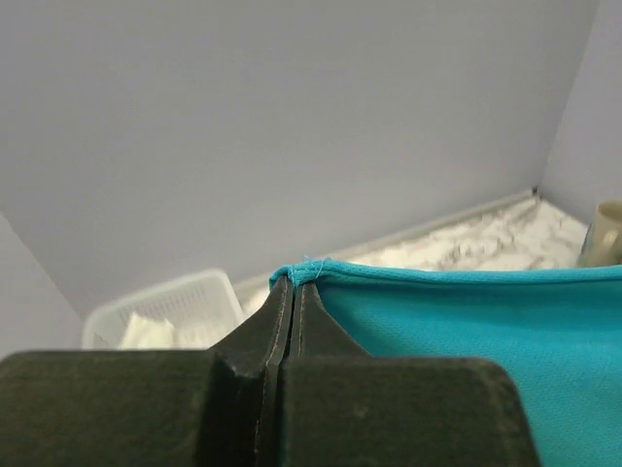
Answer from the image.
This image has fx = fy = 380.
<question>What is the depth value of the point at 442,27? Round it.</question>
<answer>70 cm.</answer>
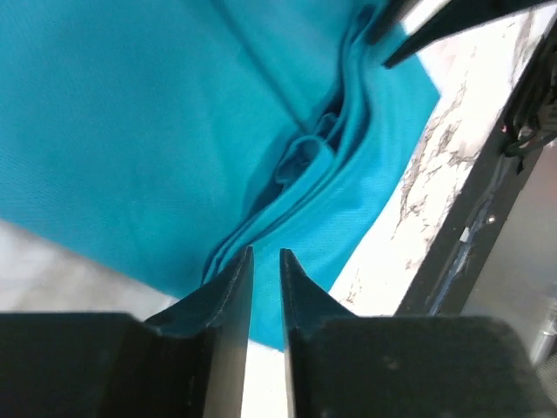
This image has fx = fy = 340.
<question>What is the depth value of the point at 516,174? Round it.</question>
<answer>39 cm.</answer>
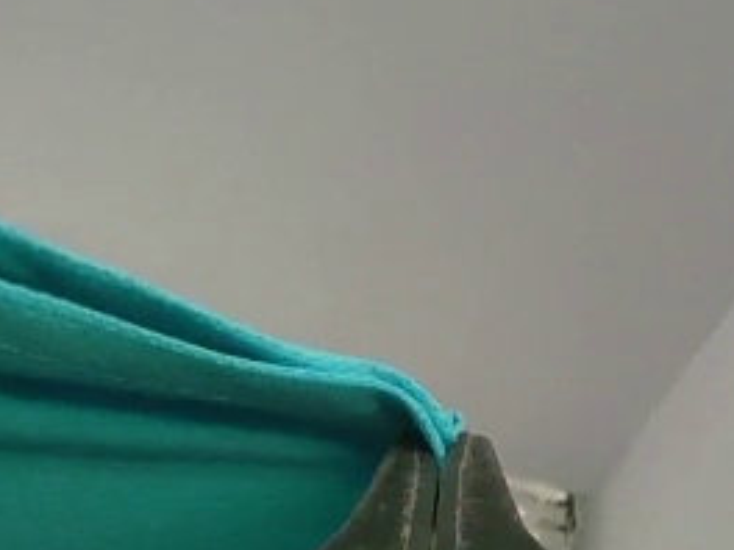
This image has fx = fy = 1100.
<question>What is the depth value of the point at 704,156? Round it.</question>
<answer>77 cm.</answer>
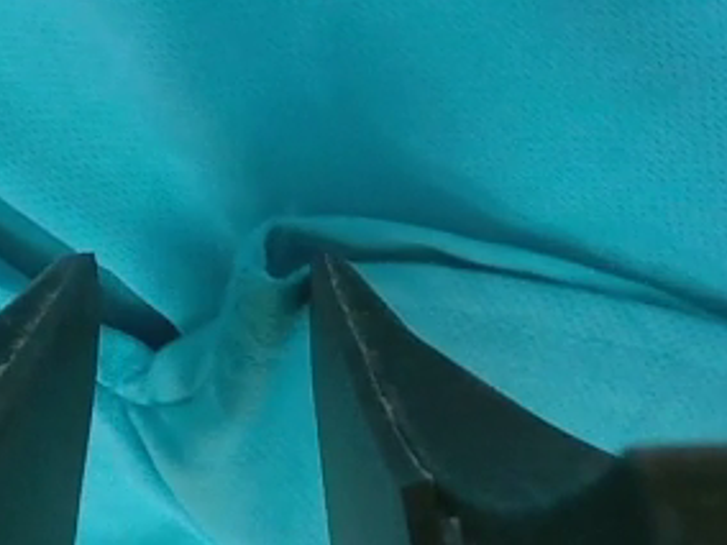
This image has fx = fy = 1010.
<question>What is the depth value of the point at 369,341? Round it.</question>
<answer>11 cm.</answer>
